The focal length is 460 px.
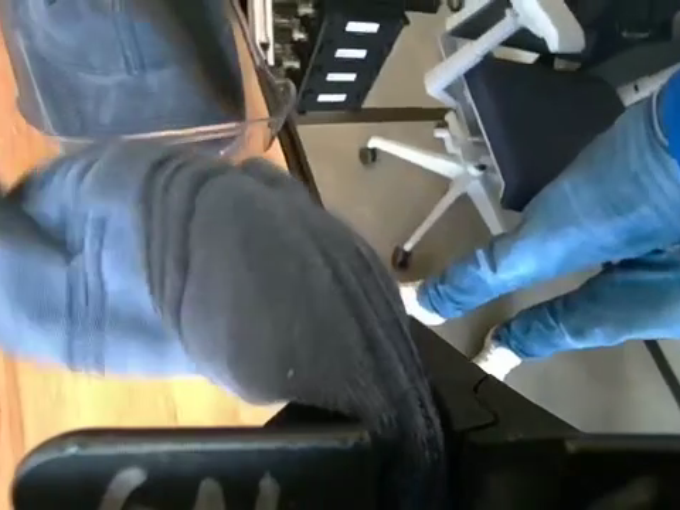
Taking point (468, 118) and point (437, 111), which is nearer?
point (468, 118)

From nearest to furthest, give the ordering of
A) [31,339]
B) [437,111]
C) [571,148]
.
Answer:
[31,339], [571,148], [437,111]

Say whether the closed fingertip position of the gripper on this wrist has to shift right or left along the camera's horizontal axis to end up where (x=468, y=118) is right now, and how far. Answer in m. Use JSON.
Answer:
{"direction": "right", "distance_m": 0.319}

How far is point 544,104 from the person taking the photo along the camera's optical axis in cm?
119.7

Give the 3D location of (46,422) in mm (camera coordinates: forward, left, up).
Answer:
(286, 181, -103)

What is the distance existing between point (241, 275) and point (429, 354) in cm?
3.7

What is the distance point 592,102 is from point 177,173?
146.7 cm

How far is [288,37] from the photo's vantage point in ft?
2.016

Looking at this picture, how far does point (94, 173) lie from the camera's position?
0.340ft

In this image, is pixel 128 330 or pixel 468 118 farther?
pixel 468 118

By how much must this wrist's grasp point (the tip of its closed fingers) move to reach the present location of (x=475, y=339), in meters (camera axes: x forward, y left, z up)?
(1.307, -0.410, -0.243)

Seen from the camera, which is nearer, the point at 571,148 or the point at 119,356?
the point at 119,356

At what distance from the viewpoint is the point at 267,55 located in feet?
1.569

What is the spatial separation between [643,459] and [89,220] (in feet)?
0.353

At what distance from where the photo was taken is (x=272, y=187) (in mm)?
95

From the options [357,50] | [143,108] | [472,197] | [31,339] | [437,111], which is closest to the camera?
[31,339]

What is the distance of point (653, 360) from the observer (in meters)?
1.676

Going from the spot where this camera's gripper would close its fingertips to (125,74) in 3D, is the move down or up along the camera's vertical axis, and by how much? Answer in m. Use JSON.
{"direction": "up", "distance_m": 0.145}

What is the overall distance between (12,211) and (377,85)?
1939 millimetres

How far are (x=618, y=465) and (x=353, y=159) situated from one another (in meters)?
1.673

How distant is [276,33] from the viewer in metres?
0.608

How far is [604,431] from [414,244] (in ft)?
2.868

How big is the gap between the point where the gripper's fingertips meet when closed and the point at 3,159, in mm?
371

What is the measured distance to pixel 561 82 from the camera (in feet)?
4.193

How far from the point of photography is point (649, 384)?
1613 mm

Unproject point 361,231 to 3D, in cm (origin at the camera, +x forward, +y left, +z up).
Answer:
(153.3, -7.5, 7.8)

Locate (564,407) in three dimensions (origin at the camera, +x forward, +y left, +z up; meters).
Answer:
(1.443, -0.727, -0.493)
